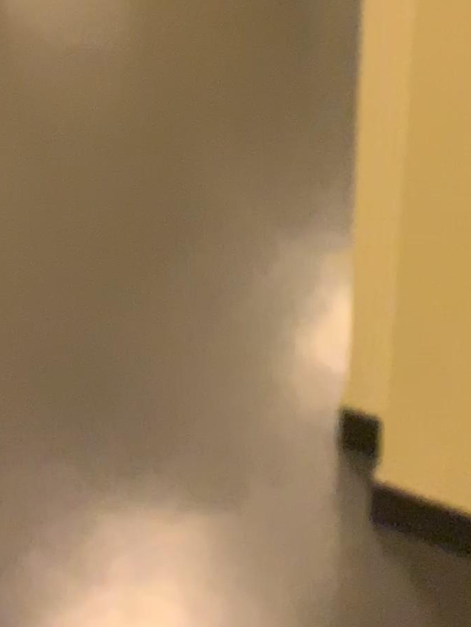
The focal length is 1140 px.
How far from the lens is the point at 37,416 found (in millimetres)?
2127

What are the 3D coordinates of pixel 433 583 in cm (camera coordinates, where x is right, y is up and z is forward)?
(31, -42, 178)

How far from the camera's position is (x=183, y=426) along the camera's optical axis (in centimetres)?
209

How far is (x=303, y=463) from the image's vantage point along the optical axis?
2.01 metres

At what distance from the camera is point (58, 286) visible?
2466 mm

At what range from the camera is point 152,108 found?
126 inches

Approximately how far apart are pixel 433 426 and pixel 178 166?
4.65 feet

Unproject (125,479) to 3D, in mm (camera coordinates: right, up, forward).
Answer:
(-186, -282, 1989)

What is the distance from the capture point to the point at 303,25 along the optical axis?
371cm

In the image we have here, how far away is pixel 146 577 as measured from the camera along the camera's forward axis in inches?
71.3

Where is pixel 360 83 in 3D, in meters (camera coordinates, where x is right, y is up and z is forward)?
(0.17, 0.32, 1.56)

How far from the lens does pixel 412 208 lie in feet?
4.90

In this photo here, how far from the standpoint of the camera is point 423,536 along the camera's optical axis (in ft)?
5.94
